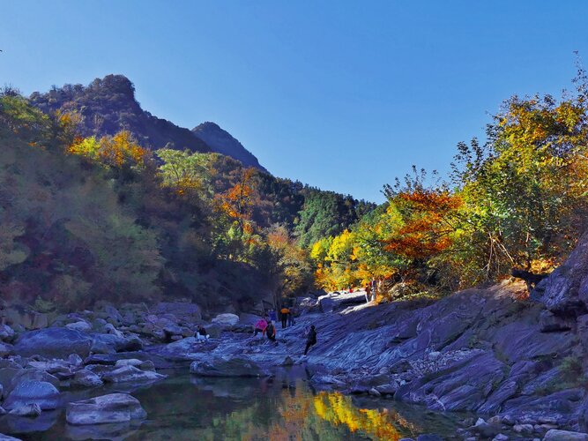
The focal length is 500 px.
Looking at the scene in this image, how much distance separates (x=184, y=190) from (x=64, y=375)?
44196 mm

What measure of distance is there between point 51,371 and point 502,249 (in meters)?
17.2

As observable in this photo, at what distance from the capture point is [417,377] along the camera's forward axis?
45.4 ft

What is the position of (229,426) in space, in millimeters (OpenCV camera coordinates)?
(-1357, 4335, 10453)

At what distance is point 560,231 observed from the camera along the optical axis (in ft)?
54.6

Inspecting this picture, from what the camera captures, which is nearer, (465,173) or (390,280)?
(465,173)

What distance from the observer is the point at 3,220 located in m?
28.0

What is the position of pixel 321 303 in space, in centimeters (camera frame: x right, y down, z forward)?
(291, 890, 5313)

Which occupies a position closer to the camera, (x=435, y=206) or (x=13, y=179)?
(x=435, y=206)

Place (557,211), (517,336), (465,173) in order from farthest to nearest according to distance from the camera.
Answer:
(465,173)
(557,211)
(517,336)

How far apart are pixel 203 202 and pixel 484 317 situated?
4845cm

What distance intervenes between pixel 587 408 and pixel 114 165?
50.8 m

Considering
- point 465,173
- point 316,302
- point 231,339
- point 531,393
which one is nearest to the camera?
point 531,393

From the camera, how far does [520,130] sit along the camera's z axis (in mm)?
19354

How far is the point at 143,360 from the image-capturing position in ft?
67.2

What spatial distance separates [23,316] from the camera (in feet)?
83.2

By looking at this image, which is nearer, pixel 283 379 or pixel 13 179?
pixel 283 379

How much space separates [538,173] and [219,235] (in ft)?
149

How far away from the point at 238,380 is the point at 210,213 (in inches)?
1719

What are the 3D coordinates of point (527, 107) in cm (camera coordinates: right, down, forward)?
(910, -441, 1948)

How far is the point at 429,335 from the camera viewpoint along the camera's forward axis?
17212 mm

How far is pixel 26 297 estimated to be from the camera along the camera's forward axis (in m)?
28.9

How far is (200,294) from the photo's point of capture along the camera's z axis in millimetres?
49269
